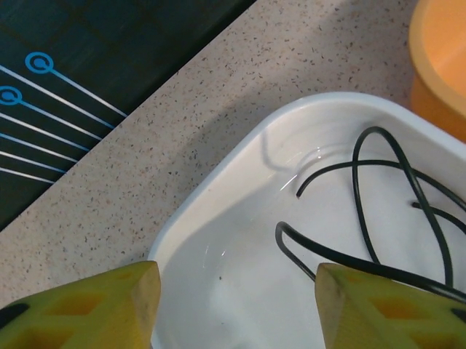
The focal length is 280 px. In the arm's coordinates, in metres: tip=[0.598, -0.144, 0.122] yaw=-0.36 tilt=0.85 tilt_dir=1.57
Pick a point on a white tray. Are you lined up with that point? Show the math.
White tray: pixel (234, 294)
Where the gripper would land if lowered straight down: (295, 270)
Gap right in the image: about -0.042 m
Gap up in the image: about -0.015 m
Image right, in the arm's axes = (cos(yaw), sin(yaw)) = (cos(-0.36), sin(-0.36)) = (0.936, -0.352)
Image up, in the arm's axes = (-sin(yaw), cos(yaw)) = (0.352, 0.936)
Move = gap right * image right + gap up * image up = -0.042 * (0.936, -0.352) + (-0.015) * (0.352, 0.936) = (-0.045, 0.001) m
New position = tip + move = (0.598, -0.144) + (-0.045, 0.001) = (0.553, -0.143) m
Distance to move = sqrt((-0.045)^2 + 0.001^2) = 0.045 m
Lined up (within 0.02 m)? 0.045 >= 0.02, so no
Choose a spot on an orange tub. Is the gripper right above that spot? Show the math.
Orange tub: pixel (437, 29)
Where the gripper would land if lowered straight down: (295, 270)
Gap right in the image: about 0.088 m
Gap up in the image: about 0.116 m
Image right, in the arm's axes = (cos(yaw), sin(yaw)) = (cos(-0.36), sin(-0.36)) = (0.936, -0.352)
Image up, in the arm's axes = (-sin(yaw), cos(yaw)) = (0.352, 0.936)
Move = gap right * image right + gap up * image up = 0.088 * (0.936, -0.352) + 0.116 * (0.352, 0.936) = (0.123, 0.078) m
New position = tip + move = (0.598, -0.144) + (0.123, 0.078) = (0.721, -0.066) m
Distance to move = sqrt(0.123^2 + 0.078^2) = 0.146 m
Lined up (within 0.02 m)? 0.146 >= 0.02, so no
